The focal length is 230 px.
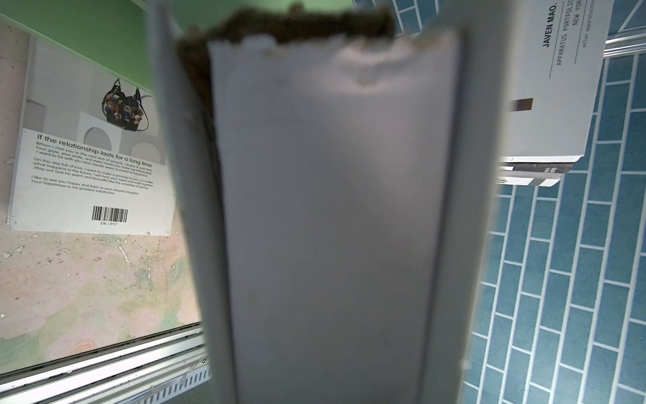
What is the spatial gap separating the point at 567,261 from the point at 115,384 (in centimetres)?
95.4

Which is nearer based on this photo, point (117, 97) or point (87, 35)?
point (87, 35)

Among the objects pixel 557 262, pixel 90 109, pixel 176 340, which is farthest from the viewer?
pixel 557 262

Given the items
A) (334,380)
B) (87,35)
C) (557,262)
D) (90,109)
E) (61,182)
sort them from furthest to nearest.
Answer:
1. (557,262)
2. (90,109)
3. (61,182)
4. (87,35)
5. (334,380)

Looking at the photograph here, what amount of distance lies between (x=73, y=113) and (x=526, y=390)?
99.0 centimetres

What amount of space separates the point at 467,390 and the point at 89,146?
36.62 inches

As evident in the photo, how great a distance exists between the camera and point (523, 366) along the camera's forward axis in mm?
546

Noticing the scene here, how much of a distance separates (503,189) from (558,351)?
367 millimetres

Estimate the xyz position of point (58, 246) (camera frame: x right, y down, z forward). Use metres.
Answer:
(-0.372, 0.057, 0.303)

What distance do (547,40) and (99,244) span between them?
2.118 feet

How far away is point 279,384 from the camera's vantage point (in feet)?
0.198

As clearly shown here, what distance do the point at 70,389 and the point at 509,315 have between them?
89.7cm

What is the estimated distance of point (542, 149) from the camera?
27.6 centimetres

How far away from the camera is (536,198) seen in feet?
1.934

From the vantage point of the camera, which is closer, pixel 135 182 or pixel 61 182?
pixel 61 182

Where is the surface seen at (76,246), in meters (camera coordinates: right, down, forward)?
(-0.362, 0.060, 0.318)

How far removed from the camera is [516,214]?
1.984 feet

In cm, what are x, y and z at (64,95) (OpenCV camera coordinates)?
(-31.6, -12.2, 27.9)

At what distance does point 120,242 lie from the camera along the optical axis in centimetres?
36.1

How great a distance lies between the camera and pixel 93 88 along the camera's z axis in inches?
11.86

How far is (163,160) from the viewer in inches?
14.58

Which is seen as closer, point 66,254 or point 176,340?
point 66,254

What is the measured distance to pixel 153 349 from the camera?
0.412 meters
